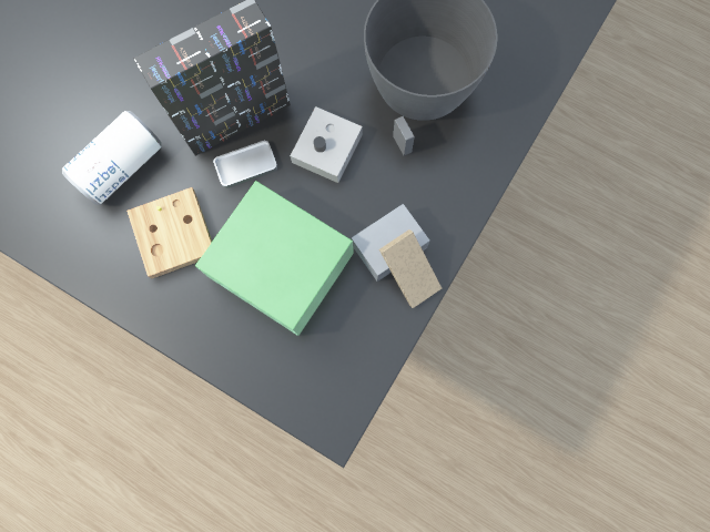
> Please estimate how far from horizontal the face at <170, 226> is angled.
0 degrees
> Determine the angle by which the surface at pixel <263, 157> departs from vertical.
90 degrees
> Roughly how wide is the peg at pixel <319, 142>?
17 mm
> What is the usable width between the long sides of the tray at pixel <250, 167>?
41 mm
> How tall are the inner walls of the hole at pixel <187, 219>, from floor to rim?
15 mm
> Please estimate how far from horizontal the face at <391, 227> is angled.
0 degrees
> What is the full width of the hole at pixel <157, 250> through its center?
18 mm
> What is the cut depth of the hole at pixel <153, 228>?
12 mm
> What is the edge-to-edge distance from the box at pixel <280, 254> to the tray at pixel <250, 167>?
30 mm
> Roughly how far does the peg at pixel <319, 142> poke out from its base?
16 mm
